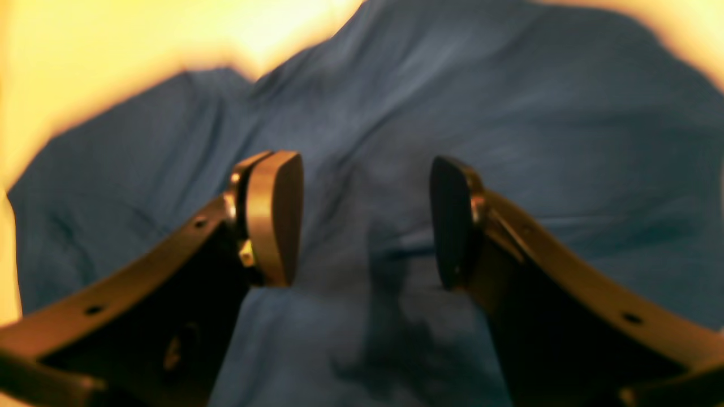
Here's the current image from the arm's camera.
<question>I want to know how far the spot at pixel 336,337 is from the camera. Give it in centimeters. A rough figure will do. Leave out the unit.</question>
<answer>23</answer>
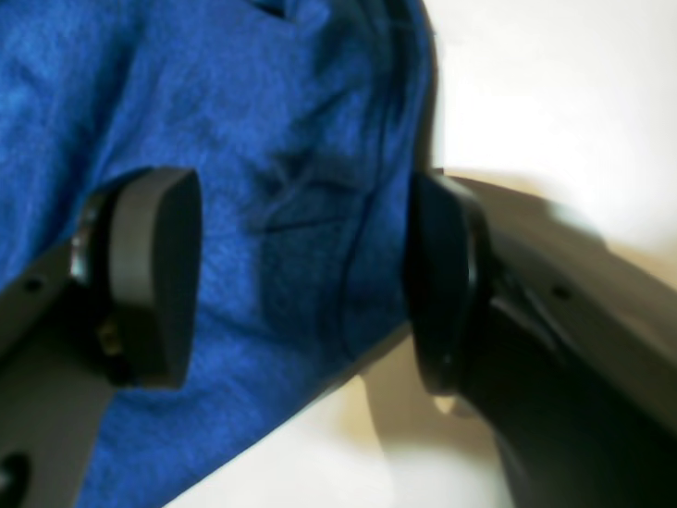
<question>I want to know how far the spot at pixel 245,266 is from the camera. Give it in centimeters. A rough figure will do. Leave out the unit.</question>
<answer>12</answer>
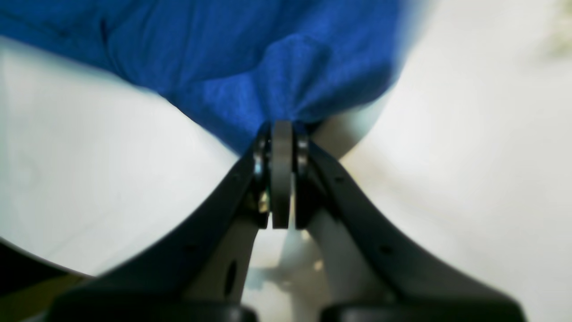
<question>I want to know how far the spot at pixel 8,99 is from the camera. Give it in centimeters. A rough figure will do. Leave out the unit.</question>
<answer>30</answer>
